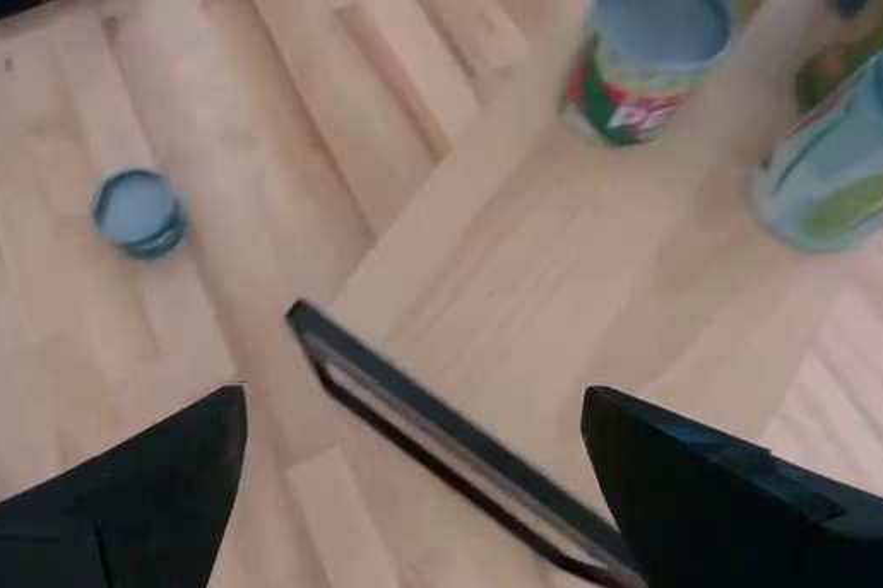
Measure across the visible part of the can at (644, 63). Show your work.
Actual size ≈ 5.2 cm
Edges: (588, 43), (697, 83)
Size in pixels = √((697 − 588)² + (83 − 43)²) = 116 px
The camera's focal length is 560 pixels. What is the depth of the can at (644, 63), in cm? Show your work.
Distance = focal length × actual size / size in pixels = 560 × 5.2 / 116 = 25.1 cm
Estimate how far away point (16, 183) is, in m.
0.47
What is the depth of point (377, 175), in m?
0.46
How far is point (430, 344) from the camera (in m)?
0.26
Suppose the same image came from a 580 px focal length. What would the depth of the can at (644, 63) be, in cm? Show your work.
Distance = focal length × actual size / size in pixels = 580 × 5.2 / 116 = 26.0 cm
